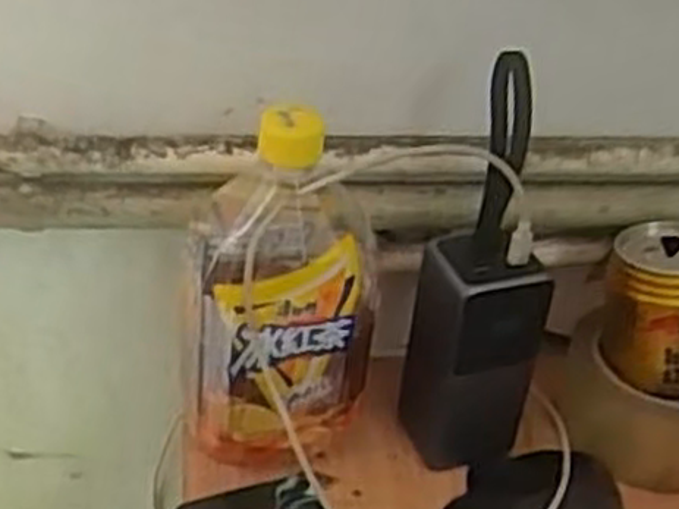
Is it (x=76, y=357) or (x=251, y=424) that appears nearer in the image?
(x=251, y=424)

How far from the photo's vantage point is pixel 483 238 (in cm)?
57.1

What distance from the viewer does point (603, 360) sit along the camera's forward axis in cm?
63.3

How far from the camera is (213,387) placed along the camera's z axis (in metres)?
0.57

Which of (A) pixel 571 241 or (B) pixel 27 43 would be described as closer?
(B) pixel 27 43

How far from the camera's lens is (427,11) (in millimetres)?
559

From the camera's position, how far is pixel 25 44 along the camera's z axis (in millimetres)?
563

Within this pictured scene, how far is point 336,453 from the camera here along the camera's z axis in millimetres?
613

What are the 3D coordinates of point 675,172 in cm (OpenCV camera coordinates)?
(19.0, -4.6, 63.8)

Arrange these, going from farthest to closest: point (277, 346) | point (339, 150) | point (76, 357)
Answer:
point (76, 357) > point (339, 150) > point (277, 346)

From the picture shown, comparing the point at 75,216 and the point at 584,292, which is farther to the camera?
the point at 584,292

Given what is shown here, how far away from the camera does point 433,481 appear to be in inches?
24.18

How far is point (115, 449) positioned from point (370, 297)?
0.858ft

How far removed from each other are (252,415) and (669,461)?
23.5 centimetres

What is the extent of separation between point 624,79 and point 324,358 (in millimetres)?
260

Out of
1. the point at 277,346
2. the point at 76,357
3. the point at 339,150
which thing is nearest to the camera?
the point at 277,346

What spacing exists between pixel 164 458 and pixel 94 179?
0.792ft

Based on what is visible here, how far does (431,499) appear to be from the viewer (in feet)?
1.98

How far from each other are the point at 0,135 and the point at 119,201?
0.07 metres

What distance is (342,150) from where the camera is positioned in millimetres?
615

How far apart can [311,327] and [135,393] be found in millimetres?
203

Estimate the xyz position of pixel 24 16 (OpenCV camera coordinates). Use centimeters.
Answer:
(-16.0, -12.0, 55.6)

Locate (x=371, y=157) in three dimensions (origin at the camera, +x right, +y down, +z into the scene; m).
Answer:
(0.017, -0.052, 0.600)
